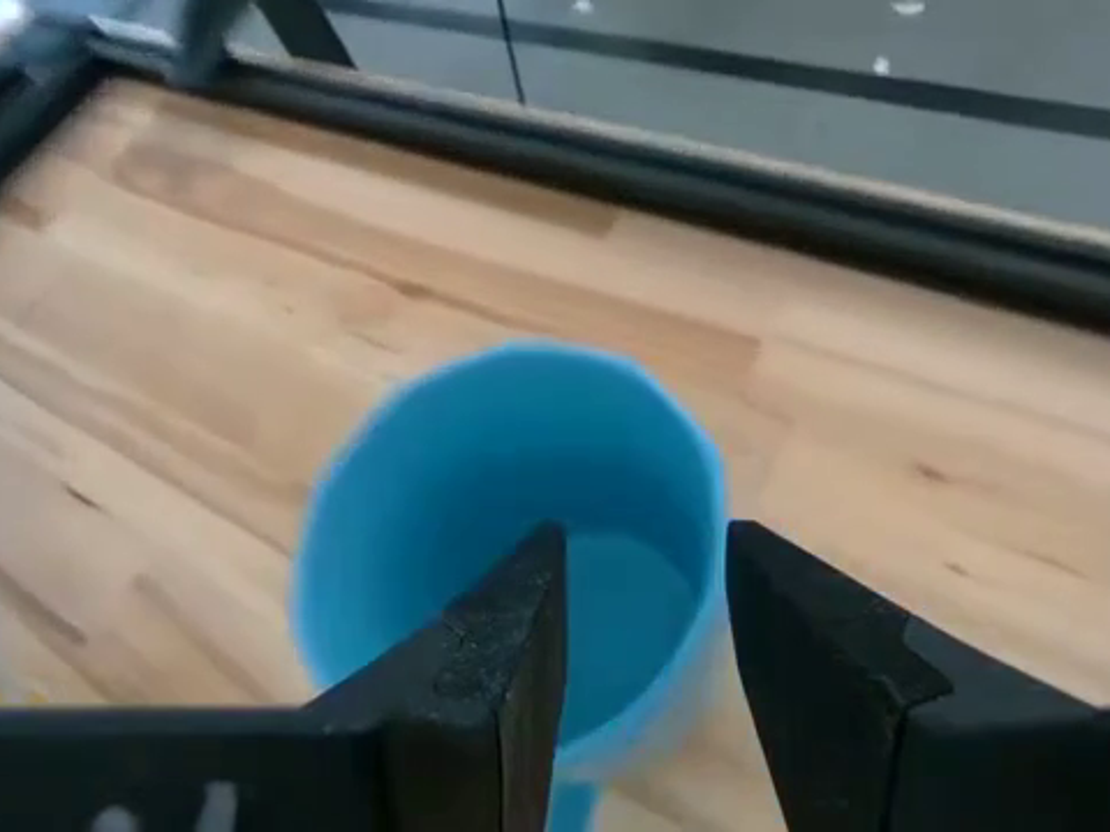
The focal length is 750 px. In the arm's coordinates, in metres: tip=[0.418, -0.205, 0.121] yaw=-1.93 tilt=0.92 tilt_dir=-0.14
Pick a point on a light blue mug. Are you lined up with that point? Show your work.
Light blue mug: pixel (509, 521)
Spot straight below the gripper: (742, 699)
Error right in the picture ≈ -0.057 m
Error up in the picture ≈ 0.045 m
Picture right, in the arm's axes = (cos(yaw), sin(yaw)) = (cos(-1.93), sin(-1.93)) = (-0.352, -0.936)
Picture up, in the arm's axes = (-sin(yaw), cos(yaw)) = (0.936, -0.352)
Move = error right * picture right + error up * picture up = -0.057 * (-0.352, -0.936) + 0.045 * (0.936, -0.352) = (0.062, 0.038) m
Target = tip + move = (0.418, -0.205) + (0.062, 0.038) = (0.480, -0.167) m
Distance to move = sqrt(0.062^2 + 0.038^2) = 0.073 m
Lined up (within 0.02 m)? 0.073 >= 0.02, so no
